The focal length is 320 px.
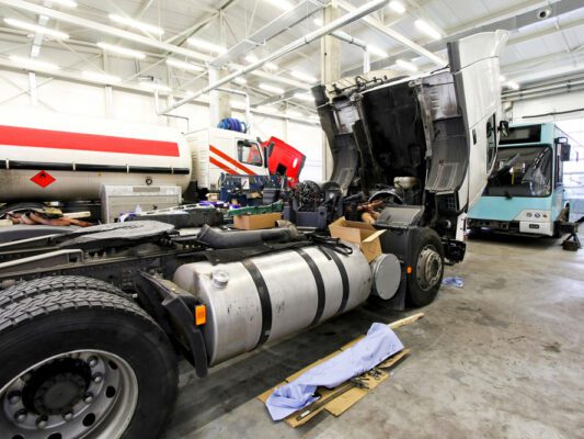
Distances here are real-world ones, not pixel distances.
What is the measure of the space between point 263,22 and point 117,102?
6478 millimetres

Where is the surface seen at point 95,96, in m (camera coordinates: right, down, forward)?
(-7.19, -4.51, 11.60)

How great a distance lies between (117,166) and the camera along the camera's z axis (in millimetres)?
5457

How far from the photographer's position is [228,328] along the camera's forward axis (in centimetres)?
161

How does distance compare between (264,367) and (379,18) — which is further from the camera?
(379,18)

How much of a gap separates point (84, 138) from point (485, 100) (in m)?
5.73

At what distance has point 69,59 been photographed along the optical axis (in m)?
11.0

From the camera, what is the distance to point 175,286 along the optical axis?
1.59 meters

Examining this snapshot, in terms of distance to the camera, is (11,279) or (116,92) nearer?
(11,279)

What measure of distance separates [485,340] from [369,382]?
1.22m

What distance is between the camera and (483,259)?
5331 millimetres

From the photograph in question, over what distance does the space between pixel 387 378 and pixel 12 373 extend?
1.88 metres

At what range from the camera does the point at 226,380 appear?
2065 millimetres

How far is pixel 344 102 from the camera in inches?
159

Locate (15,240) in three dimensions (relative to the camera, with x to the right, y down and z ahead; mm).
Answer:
(-1682, 131, 1931)

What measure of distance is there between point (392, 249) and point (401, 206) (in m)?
0.52

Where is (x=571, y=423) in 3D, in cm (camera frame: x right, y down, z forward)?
(145, 106, 163)

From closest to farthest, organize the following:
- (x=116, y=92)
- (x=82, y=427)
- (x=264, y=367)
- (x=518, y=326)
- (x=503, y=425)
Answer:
(x=82, y=427)
(x=503, y=425)
(x=264, y=367)
(x=518, y=326)
(x=116, y=92)

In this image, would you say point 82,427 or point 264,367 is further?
point 264,367

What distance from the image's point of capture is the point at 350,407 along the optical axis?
175 cm

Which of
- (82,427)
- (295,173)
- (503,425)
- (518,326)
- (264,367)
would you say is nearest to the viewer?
(82,427)

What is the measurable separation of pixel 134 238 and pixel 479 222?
7029 mm

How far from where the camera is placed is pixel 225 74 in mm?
10732
